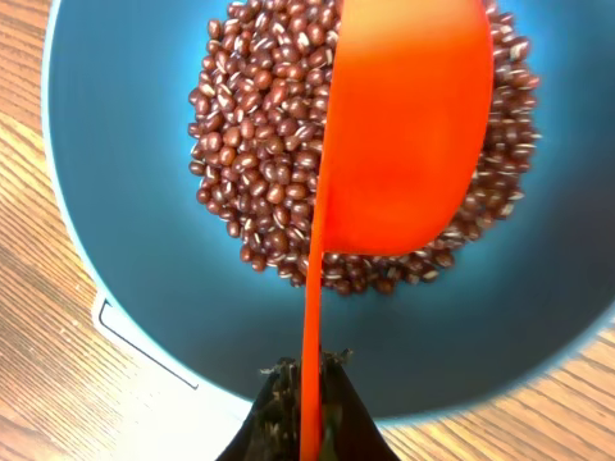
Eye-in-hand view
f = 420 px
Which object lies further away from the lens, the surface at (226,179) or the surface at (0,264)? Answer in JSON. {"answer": "surface at (0,264)"}
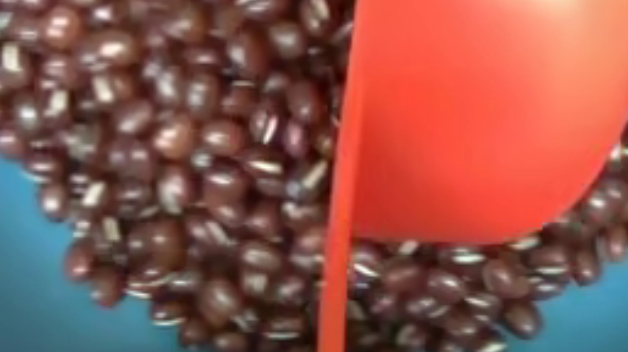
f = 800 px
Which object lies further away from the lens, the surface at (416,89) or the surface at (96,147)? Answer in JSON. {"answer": "surface at (96,147)"}
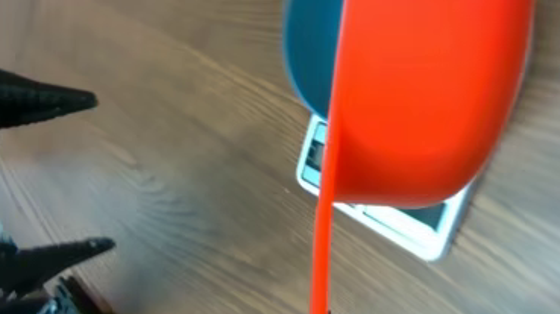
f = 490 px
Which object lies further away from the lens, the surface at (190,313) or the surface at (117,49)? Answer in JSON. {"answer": "surface at (117,49)"}
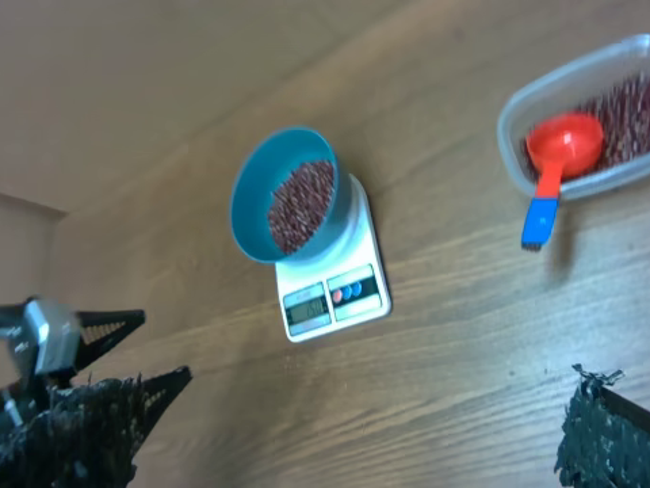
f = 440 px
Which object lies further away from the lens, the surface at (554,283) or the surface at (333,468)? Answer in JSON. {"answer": "surface at (333,468)"}
